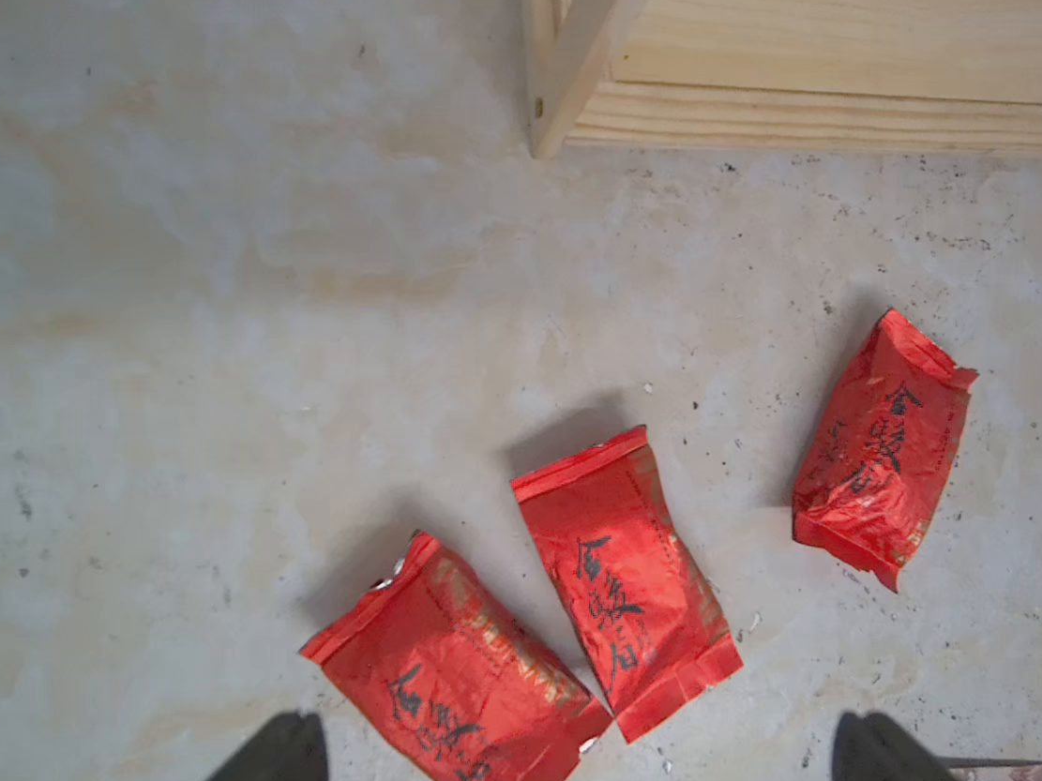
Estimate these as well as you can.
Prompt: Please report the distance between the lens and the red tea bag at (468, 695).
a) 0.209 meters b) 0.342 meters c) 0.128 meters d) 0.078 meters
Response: a

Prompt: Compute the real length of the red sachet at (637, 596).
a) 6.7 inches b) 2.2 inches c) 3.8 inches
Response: c

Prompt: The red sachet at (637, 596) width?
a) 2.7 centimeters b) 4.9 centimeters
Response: b

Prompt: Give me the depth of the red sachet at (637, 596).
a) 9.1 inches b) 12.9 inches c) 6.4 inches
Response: a

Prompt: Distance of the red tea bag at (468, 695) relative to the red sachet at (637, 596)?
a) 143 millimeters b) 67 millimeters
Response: b

